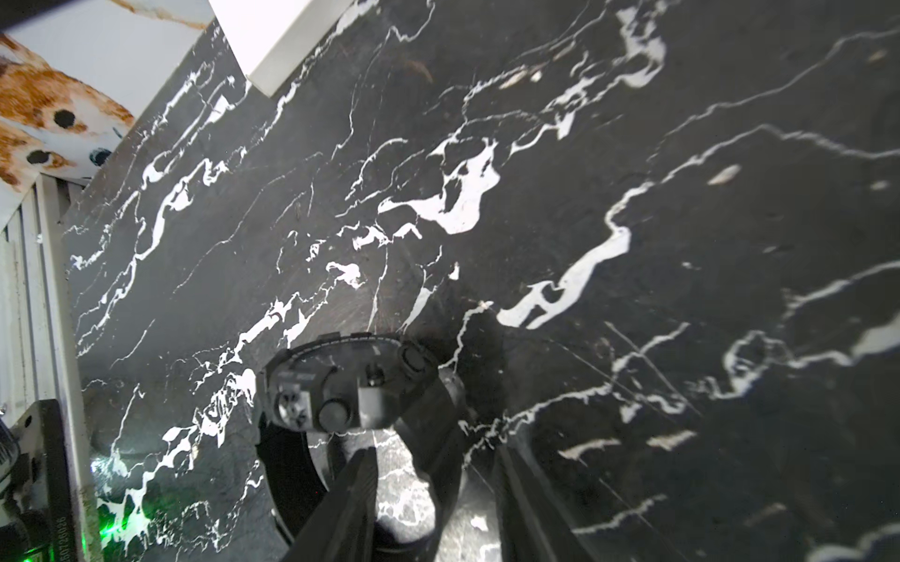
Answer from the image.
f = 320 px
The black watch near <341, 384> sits 0.041 m from the gripper's fingertips.
